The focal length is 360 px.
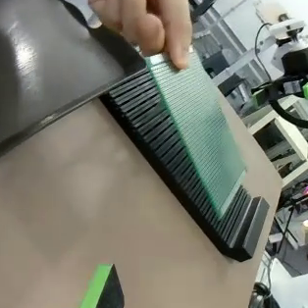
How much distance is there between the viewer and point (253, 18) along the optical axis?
3564 mm

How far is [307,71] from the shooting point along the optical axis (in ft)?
1.886

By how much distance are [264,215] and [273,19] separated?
196.9cm

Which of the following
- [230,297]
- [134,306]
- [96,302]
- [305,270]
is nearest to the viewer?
[96,302]

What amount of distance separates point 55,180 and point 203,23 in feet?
12.246

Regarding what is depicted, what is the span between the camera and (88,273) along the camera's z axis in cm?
41.8

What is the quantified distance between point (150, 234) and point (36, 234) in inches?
7.33

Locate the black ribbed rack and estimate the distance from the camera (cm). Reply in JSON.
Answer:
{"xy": [173, 173], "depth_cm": 60.5}

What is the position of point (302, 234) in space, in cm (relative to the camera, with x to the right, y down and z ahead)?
(124.1, 68.3, 275.5)

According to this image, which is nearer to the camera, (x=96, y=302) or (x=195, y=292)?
(x=96, y=302)

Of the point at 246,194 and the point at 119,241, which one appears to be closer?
the point at 119,241

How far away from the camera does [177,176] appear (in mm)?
609

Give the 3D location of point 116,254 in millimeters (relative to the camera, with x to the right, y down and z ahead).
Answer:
(-53, 133, 462)

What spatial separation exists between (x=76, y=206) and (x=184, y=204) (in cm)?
21.7

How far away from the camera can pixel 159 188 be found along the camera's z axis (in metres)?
0.590

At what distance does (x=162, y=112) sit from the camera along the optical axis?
2.213 ft

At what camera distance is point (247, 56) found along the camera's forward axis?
7.663ft

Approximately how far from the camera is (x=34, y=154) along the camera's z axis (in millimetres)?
452
